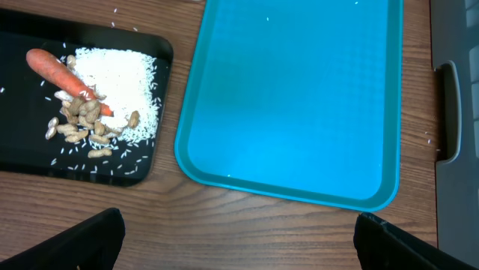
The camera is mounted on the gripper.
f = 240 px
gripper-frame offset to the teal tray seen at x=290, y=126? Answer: You'd move 0.069 m right, 0.065 m down and 0.238 m forward.
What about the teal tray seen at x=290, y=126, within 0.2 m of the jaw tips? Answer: no
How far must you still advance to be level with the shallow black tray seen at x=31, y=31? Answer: 0.267 m more.
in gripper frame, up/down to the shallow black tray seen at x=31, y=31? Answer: Jog 0.056 m up.
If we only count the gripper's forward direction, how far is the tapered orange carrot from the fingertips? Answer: Looks like 0.227 m.
